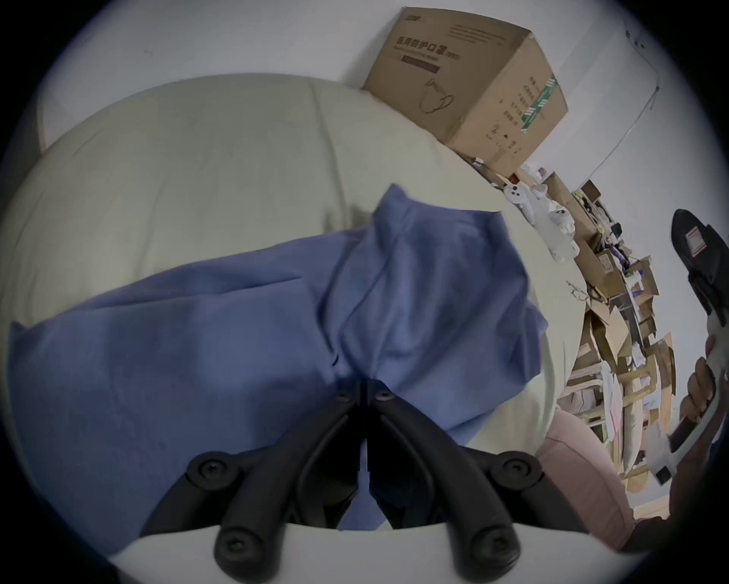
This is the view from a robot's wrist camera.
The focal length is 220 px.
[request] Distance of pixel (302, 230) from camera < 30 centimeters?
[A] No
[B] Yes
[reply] [B]
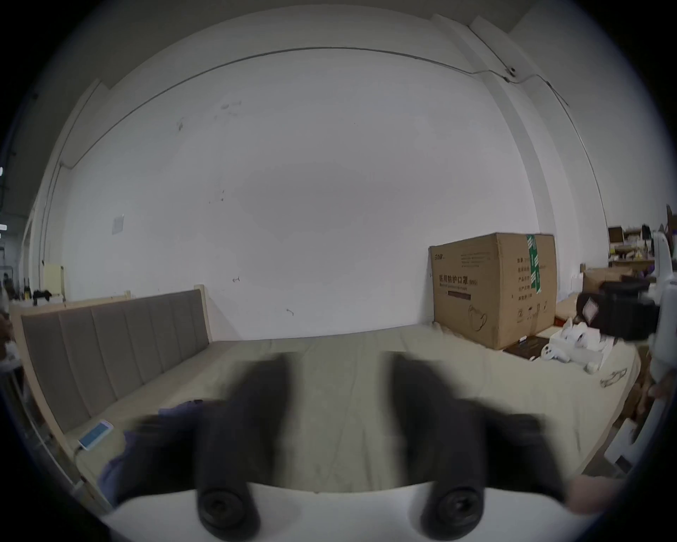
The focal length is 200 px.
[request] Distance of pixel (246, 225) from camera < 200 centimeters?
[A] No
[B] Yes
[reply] [B]
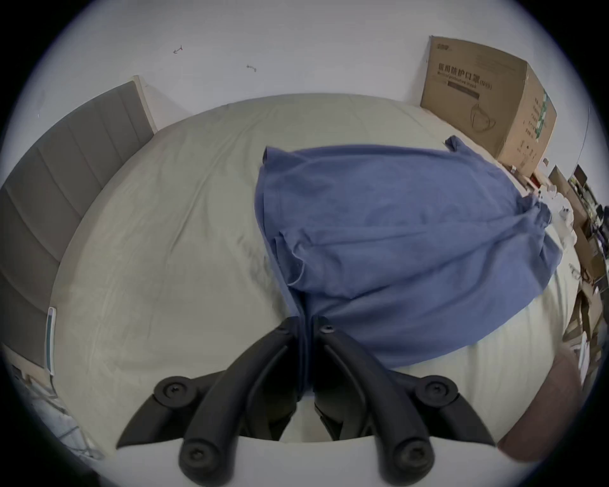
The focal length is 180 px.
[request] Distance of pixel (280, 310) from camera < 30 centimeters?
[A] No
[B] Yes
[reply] [B]
